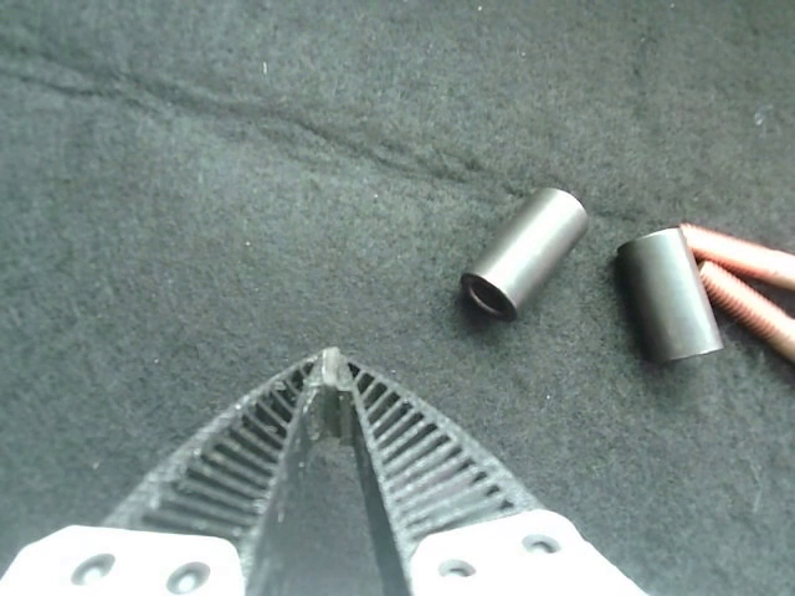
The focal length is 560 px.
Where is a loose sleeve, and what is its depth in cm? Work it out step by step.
Pixel: (526, 251)
Edge pixels: (480, 307), (572, 196)
Size in pixels = √((572 − 480)² + (307 − 196)²) = 144 px
Actual size ≈ 3.5 cm
Distance = focal length × actual size ÷ size in pixels = 560 × 3.5 ÷ 144 = 13.6 cm
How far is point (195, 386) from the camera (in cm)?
13.1
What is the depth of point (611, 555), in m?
0.130
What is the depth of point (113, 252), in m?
0.139
